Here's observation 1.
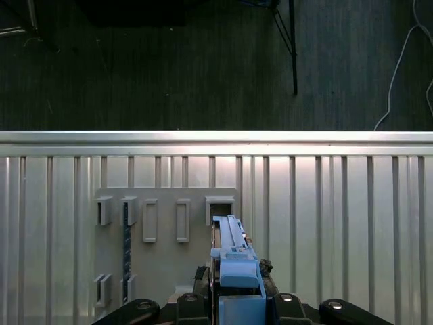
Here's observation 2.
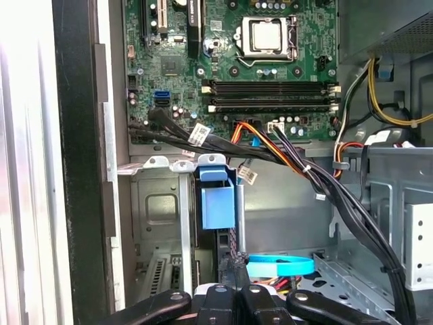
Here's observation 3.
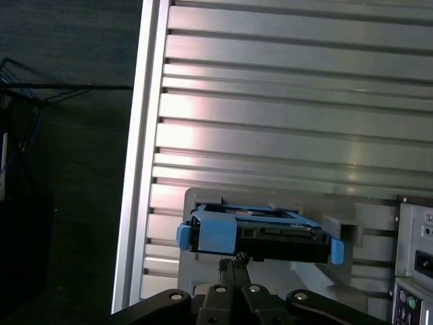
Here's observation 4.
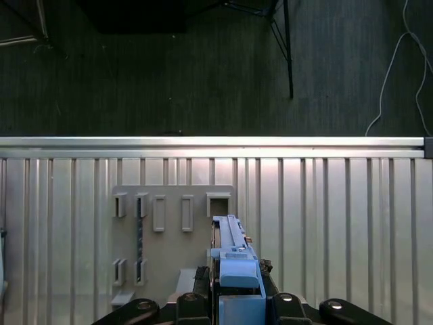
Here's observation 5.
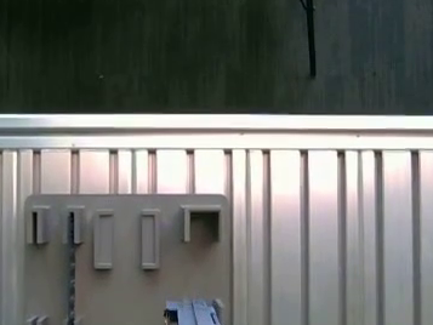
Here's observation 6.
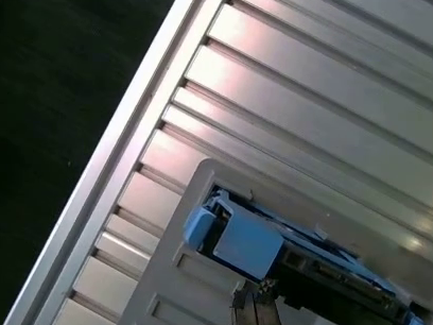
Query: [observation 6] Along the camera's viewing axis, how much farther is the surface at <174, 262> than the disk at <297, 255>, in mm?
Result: 137
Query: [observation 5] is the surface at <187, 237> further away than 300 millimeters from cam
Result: yes
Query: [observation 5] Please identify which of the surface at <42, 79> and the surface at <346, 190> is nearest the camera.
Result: surface at <346, 190>
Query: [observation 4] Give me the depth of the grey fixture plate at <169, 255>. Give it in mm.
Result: 449
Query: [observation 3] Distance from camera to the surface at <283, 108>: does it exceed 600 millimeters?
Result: no
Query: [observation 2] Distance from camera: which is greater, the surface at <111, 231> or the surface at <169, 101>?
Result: surface at <169, 101>
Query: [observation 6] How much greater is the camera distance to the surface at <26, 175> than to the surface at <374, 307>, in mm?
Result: 997
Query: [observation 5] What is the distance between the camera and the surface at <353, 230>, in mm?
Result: 514
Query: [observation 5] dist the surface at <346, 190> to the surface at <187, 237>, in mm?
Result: 182
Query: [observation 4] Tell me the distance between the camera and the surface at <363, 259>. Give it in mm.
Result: 465
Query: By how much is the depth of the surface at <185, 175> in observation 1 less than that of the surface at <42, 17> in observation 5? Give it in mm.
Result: 922
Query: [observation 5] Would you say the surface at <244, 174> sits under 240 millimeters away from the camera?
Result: no
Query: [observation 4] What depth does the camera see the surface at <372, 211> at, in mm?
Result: 468
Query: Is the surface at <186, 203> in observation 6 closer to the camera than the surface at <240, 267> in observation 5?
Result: yes
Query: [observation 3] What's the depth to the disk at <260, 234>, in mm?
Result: 193
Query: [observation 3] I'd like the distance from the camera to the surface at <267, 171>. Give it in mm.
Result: 348
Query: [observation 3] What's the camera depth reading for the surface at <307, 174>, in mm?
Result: 346
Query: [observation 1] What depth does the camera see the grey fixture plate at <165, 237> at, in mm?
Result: 381
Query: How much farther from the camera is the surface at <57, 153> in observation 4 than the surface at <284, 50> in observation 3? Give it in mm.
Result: 107
